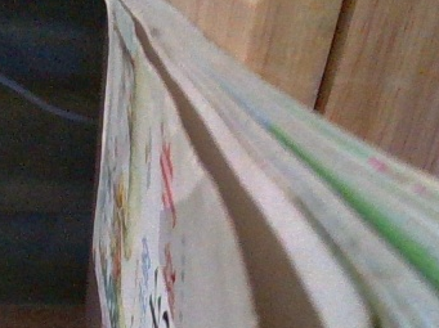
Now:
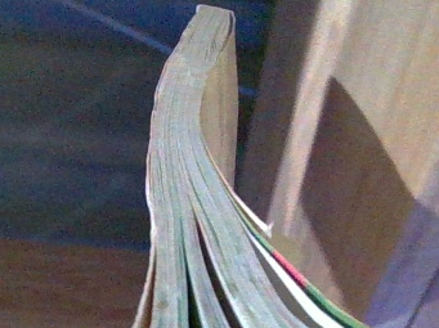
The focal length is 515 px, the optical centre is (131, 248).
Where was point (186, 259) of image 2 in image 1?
moved
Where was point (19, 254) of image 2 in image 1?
out of view
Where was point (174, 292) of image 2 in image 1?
moved
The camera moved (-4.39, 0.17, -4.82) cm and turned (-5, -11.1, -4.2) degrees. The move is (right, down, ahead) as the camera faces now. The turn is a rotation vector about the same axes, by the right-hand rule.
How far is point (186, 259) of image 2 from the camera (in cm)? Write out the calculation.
In image 1: it moved, so can't triangulate
Depth by eye ≈ 7.7 cm
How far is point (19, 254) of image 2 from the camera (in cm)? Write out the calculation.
In image 1: out of view, so can't triangulate
Depth by eye ≈ 53.2 cm
